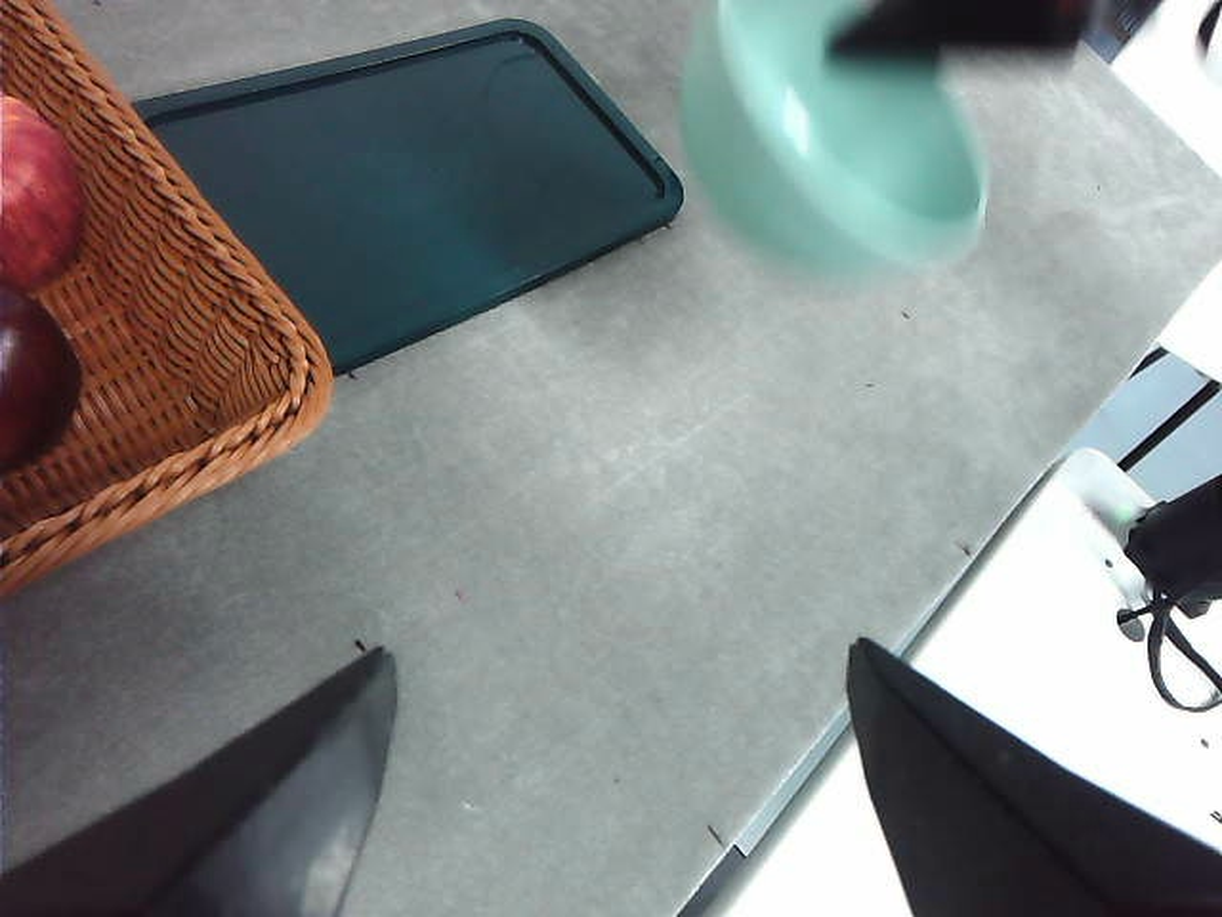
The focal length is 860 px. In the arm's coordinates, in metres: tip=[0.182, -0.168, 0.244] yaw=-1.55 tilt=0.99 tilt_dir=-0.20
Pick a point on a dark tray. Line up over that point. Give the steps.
Dark tray: pixel (401, 184)
Where the gripper would land: (423, 896)
Offset right in the picture ~ -0.055 m
Offset up in the picture ~ 0.322 m
Picture right, in the arm's axes = (cos(yaw), sin(yaw)) = (cos(-1.55), sin(-1.55)) = (0.021, -1.000)
Picture up, in the arm's axes = (-sin(yaw), cos(yaw)) = (1.000, 0.021)
Move = offset right * picture right + offset up * picture up = -0.055 * (0.021, -1.000) + 0.322 * (1.000, 0.021) = (0.321, 0.062) m
Target = tip + move = (0.182, -0.168) + (0.321, 0.062) = (0.503, -0.106) m
Distance to move = sqrt(0.321**2 + 0.062**2) = 0.327 m
Lined up before moving (within 0.02 m)? 0.327 >= 0.02, so no
